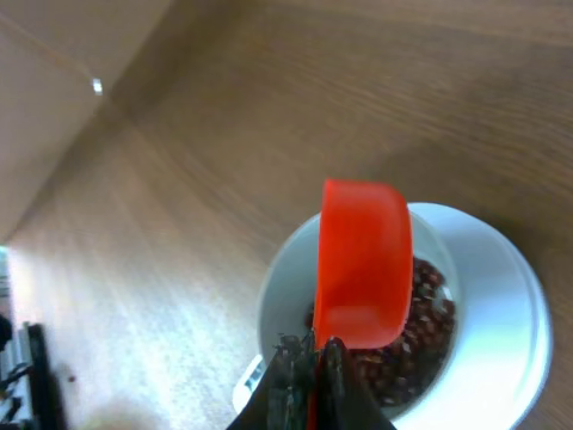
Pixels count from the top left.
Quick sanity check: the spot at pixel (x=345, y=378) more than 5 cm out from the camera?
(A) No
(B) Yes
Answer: B
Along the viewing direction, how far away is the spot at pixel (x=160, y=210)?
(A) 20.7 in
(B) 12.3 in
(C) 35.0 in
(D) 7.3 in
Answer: A
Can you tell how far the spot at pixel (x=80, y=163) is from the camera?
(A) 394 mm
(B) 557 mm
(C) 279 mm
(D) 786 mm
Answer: D
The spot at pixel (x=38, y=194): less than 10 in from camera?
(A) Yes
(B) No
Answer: B
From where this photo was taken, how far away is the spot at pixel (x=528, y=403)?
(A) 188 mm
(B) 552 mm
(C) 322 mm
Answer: A
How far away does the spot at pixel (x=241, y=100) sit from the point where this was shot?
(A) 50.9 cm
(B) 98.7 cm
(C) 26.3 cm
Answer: A
